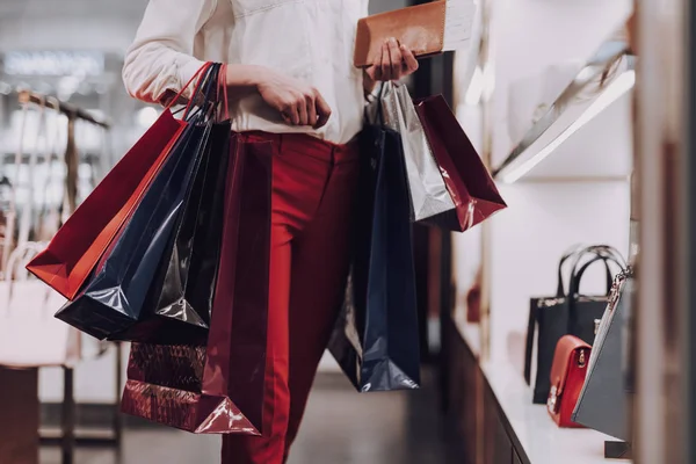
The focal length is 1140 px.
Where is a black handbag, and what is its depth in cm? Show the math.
Pixel: (565, 314)
Edges: (533, 400), (603, 246)
Apparent size = √((603 - 533)² + (400 - 246)²) = 169 px
Physical size ≈ 38.8 cm
Distance from the camera = focal length · physical size / apparent size = 1140 · 38.8 / 169 = 261.7 cm
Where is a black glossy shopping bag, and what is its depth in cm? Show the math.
Pixel: (381, 276)
Edges: (378, 390), (383, 130)
Apparent size = √((383 - 378)² + (390 - 130)²) = 260 px
Physical size ≈ 50.4 cm
Distance from the camera = focal length · physical size / apparent size = 1140 · 50.4 / 260 = 221.0 cm
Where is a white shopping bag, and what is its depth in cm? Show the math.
Pixel: (413, 151)
Edges: (386, 82), (437, 214)
Apparent size = √((437 - 386)² + (214 - 82)²) = 142 px
Physical size ≈ 27.2 cm
Distance from the camera = focal length · physical size / apparent size = 1140 · 27.2 / 142 = 218.4 cm
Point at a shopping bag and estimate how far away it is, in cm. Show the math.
Pixel: (233, 323)
Edges: (187, 429), (270, 144)
Apparent size = √((270 - 187)² + (429 - 144)²) = 297 px
Physical size ≈ 52.6 cm
Distance from the camera = focal length · physical size / apparent size = 1140 · 52.6 / 297 = 201.9 cm
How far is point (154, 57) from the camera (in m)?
2.06
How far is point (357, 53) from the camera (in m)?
2.16
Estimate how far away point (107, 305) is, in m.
1.90
